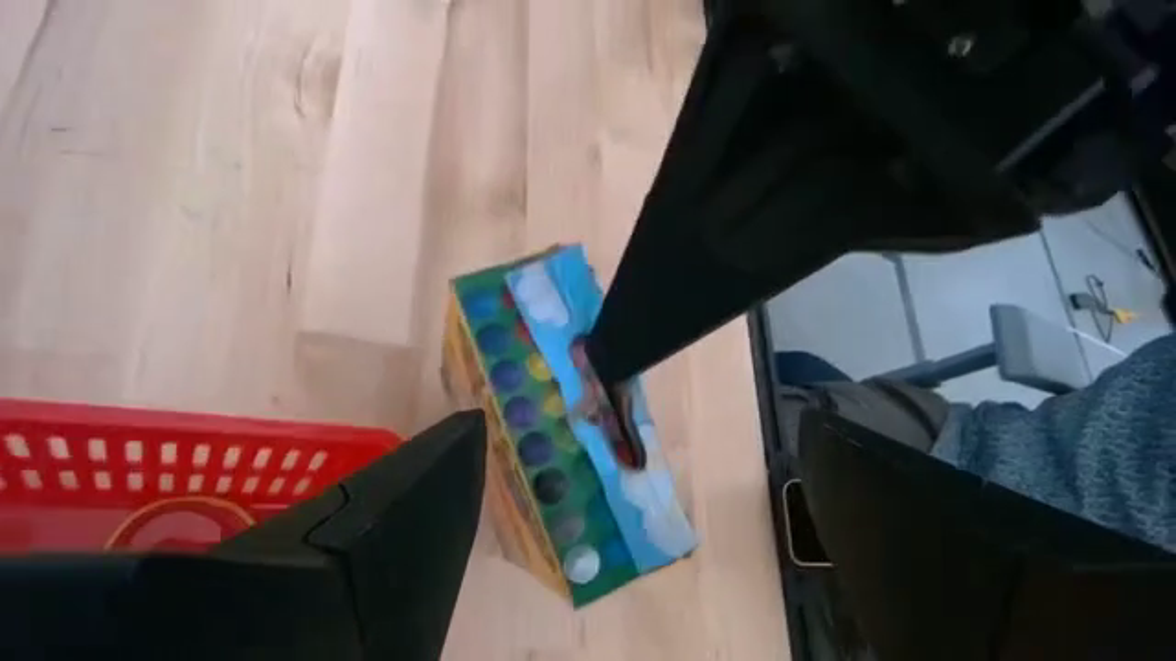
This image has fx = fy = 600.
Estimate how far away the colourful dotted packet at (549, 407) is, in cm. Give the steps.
Real span ≈ 6.8 cm
Edge pixels: (498, 267), (615, 588)
Span in the image = √((615 - 498)² + (588 - 267)²) = 342 px
Distance from the camera = focal length · real span / span in the image = 600 · 6.8 / 342 = 11.9 cm
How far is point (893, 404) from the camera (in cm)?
74.4
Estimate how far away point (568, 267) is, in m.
0.13
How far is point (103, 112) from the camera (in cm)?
20.2
